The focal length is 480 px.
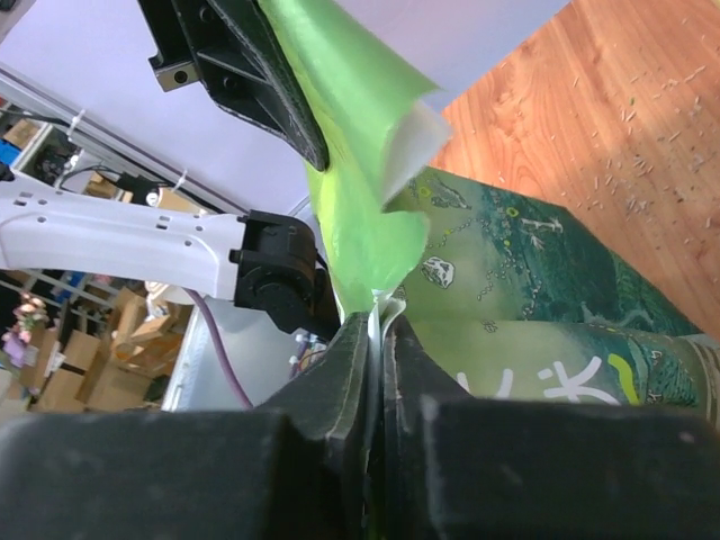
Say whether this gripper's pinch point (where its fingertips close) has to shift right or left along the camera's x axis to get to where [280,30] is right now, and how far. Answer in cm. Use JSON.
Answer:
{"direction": "left", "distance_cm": 2.6}

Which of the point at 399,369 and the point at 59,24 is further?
the point at 59,24

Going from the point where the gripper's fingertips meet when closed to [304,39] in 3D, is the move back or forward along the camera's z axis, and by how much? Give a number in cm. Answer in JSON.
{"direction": "back", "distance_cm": 2.4}

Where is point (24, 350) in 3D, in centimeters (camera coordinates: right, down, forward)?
(-237.5, 57.0, 346.3)

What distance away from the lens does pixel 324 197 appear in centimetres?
18.6

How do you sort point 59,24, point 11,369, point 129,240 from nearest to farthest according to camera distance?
point 129,240
point 59,24
point 11,369

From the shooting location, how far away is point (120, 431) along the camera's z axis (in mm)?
34

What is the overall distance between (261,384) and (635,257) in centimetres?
46.8

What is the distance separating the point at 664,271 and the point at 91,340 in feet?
13.757

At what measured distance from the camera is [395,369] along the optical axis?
0.097 m

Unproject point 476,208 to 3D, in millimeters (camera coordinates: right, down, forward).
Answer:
(51, -27, 211)

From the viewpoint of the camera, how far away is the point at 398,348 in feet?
0.363

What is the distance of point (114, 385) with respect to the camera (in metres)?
3.580

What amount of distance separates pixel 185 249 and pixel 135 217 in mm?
50

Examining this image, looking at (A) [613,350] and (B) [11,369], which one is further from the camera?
(B) [11,369]

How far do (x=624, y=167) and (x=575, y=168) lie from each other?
4.3 centimetres

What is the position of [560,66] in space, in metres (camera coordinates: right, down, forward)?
(0.190, -0.192, 0.446)

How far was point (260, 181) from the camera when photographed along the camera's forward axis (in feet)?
2.542

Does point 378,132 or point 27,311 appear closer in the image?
point 378,132

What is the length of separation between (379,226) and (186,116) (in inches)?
24.98

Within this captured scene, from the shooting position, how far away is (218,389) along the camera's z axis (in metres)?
0.720

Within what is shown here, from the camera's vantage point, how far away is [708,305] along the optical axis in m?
0.254

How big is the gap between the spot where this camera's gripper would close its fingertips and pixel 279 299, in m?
0.280

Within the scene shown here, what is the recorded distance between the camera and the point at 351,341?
0.382 ft

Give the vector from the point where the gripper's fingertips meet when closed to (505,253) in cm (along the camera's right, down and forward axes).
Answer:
(6.2, -2.4, 4.8)

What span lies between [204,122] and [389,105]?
2.149 feet

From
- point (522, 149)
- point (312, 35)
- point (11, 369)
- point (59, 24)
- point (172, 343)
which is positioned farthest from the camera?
point (11, 369)
